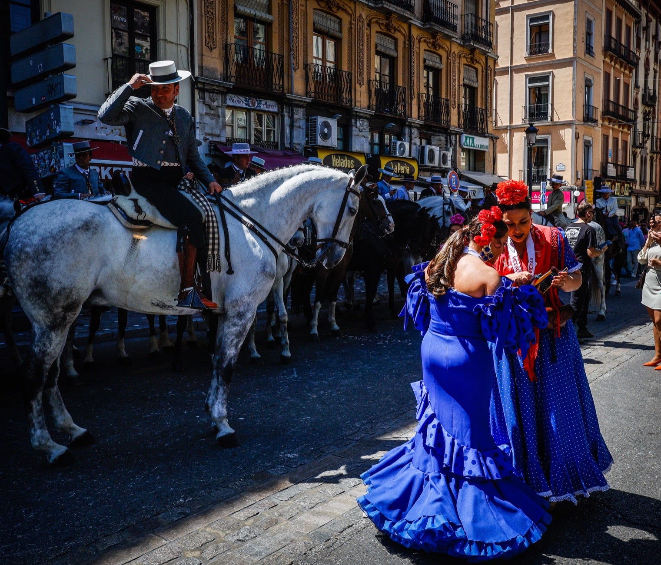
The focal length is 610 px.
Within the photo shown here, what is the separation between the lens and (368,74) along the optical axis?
907 inches

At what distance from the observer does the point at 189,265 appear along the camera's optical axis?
482 centimetres

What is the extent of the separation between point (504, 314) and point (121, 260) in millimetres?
2950

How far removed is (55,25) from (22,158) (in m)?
1.86

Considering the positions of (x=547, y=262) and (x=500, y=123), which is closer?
(x=547, y=262)

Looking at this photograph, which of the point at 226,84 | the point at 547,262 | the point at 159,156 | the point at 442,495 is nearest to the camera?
the point at 442,495

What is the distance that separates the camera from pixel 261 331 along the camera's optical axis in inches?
394

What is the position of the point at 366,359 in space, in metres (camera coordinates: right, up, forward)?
(0.46, -1.00, 7.96)

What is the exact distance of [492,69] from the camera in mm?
30162

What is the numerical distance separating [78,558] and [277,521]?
3.63ft

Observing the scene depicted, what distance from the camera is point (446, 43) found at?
1068 inches

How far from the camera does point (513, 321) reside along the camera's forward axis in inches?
124

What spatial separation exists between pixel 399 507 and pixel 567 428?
47.7 inches

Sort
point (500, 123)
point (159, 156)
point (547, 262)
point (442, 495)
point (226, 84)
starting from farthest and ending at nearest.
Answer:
1. point (500, 123)
2. point (226, 84)
3. point (159, 156)
4. point (547, 262)
5. point (442, 495)

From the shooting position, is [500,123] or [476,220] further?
[500,123]

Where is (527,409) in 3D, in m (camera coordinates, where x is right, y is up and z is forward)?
(1.22, -0.78, 3.79)

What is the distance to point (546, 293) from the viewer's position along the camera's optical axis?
13.1 feet

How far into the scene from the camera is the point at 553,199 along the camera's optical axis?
1296cm

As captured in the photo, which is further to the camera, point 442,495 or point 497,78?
point 497,78

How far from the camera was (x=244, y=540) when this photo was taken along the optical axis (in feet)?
11.1

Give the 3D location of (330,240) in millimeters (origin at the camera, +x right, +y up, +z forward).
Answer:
(0, 396, 5819)

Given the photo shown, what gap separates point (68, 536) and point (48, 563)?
27 centimetres

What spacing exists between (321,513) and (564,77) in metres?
40.2
